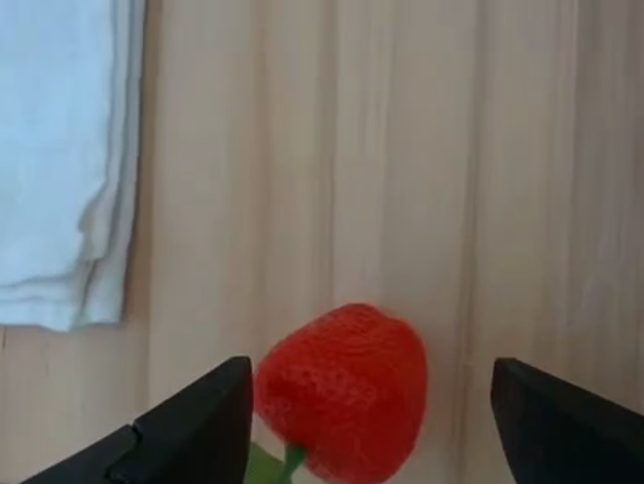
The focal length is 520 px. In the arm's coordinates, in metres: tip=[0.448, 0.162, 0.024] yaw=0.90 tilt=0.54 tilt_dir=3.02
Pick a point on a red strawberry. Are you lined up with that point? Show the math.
Red strawberry: pixel (347, 386)
Spot straight below the gripper: (379, 383)
Gap right in the picture: about -0.007 m
Gap up in the picture: about -0.001 m
Picture right, in the arm's axes = (cos(yaw), sin(yaw)) = (cos(0.90), sin(0.90)) = (0.622, 0.783)
Picture up, in the arm's axes = (-sin(yaw), cos(yaw)) = (-0.783, 0.622)
Move = gap right * picture right + gap up * picture up = -0.007 * (0.622, 0.783) + (-0.001) * (-0.783, 0.622) = (-0.004, -0.006) m
Goal = tip + move = (0.448, 0.162) + (-0.004, -0.006) = (0.444, 0.156) m
Distance to move = sqrt((-0.004)^2 + (-0.006)^2) = 0.007 m
Lined up (within 0.02 m)? 0.007 < 0.02, so yes
